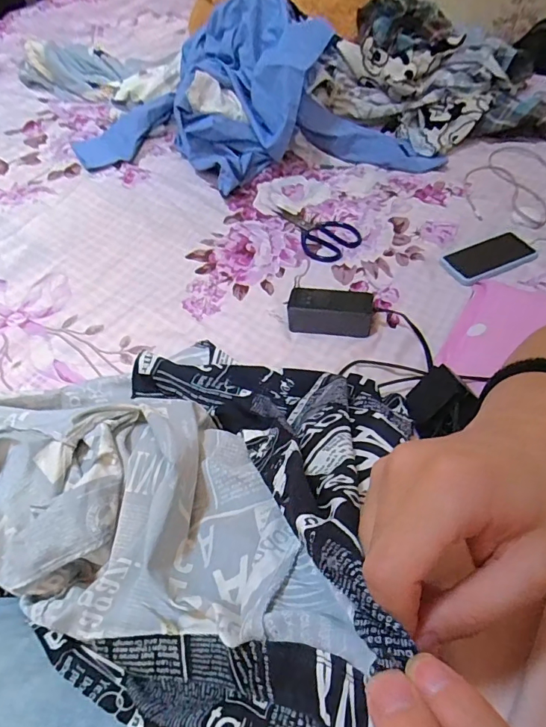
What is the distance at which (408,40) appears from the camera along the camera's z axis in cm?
115.2

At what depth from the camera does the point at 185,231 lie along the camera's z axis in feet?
3.045

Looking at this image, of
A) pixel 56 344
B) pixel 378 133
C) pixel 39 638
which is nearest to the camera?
pixel 39 638

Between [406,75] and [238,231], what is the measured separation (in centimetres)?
54.5

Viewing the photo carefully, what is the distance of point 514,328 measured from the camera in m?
0.692

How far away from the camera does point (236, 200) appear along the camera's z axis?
3.233ft

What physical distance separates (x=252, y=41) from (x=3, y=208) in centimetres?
57.6

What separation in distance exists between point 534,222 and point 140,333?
2.473 feet

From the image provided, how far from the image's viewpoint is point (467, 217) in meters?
0.907

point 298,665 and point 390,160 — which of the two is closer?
point 298,665

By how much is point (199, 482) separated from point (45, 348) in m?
0.448

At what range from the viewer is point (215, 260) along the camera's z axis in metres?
0.865

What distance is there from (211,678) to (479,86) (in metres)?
1.290

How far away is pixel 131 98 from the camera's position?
119.2 centimetres

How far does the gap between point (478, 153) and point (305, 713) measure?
3.808ft

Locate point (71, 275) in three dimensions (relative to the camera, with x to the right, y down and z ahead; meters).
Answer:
(-0.344, -0.132, 0.847)

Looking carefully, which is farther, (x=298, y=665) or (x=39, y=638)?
(x=39, y=638)

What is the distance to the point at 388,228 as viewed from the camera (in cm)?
89.1

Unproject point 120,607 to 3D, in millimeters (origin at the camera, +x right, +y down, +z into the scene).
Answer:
(-116, 190, 320)

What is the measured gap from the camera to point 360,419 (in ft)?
1.321

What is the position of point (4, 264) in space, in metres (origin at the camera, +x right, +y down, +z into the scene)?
(-0.468, -0.153, 0.873)

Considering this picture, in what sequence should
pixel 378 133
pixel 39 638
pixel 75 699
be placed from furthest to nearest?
pixel 378 133, pixel 39 638, pixel 75 699

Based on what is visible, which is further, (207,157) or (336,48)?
(336,48)
